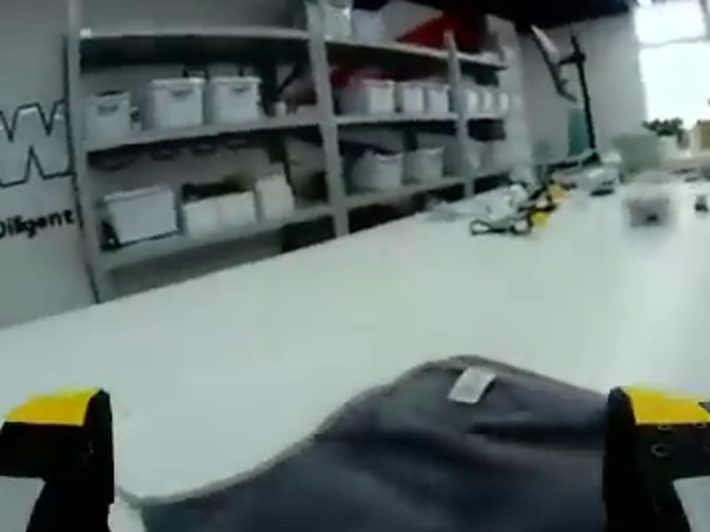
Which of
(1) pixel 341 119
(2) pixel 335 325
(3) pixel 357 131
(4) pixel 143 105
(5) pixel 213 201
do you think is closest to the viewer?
(2) pixel 335 325

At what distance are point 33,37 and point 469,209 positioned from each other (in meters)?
2.657

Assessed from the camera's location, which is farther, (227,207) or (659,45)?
(659,45)

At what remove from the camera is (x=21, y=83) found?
1.754m

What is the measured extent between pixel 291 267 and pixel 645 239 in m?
0.854

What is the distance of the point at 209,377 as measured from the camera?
0.523m

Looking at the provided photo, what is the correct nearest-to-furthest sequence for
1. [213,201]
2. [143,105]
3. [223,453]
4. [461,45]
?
1. [223,453]
2. [143,105]
3. [213,201]
4. [461,45]

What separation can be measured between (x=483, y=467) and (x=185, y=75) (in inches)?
114.10

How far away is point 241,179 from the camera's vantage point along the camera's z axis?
289.4cm

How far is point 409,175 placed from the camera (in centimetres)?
385.2

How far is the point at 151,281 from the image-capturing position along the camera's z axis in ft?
8.190

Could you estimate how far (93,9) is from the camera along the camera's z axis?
77.23 inches

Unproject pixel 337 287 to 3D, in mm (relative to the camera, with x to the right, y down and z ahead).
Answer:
(-36, 42, 846)

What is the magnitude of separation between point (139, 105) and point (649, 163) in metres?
3.390

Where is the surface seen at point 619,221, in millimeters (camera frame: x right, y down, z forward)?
(718, -100, 986)

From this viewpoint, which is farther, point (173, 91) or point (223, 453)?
point (173, 91)

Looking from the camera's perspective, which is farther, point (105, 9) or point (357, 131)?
point (357, 131)

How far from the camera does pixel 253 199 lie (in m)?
2.648

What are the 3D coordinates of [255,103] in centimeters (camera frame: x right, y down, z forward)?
(-58.7, -93.7, 228.3)

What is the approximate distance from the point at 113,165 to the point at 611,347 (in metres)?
2.668

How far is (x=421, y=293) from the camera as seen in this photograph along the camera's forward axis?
0.741 meters

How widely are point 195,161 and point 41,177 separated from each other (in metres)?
1.064

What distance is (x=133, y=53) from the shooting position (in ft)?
6.559
